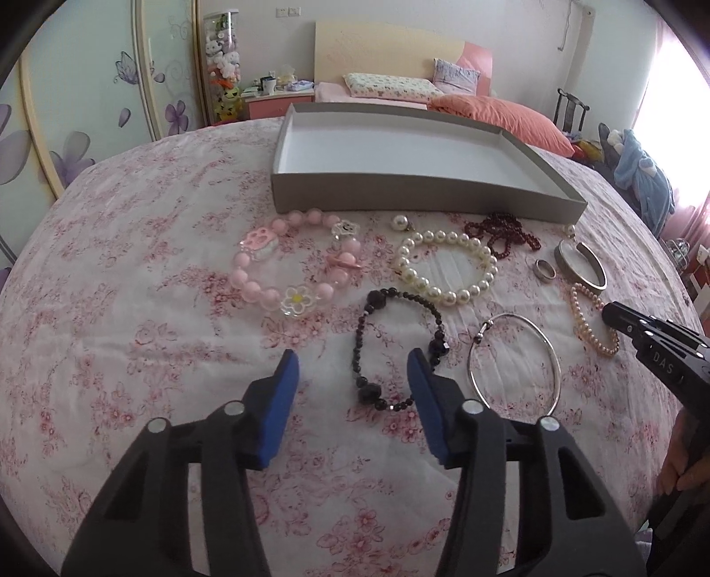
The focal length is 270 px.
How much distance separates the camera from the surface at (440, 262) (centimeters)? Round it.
Somewhere near 18 centimeters.
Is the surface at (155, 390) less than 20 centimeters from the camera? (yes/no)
yes
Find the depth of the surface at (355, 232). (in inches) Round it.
I'd estimate 7 inches.
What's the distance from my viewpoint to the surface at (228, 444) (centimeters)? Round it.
The camera is 6 centimeters from the surface at (228, 444).
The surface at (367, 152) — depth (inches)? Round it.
11 inches from the camera.
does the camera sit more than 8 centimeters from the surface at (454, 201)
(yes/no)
yes
